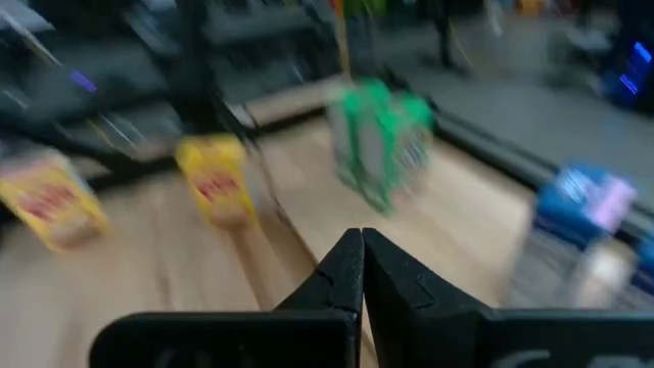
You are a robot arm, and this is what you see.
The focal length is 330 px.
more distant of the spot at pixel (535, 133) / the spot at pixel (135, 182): the spot at pixel (535, 133)
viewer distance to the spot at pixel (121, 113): 868 millimetres
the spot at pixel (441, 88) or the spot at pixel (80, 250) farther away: the spot at pixel (441, 88)
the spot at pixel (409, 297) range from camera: 63 millimetres
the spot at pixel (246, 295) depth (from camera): 395 millimetres
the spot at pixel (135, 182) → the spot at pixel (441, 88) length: 3091 millimetres
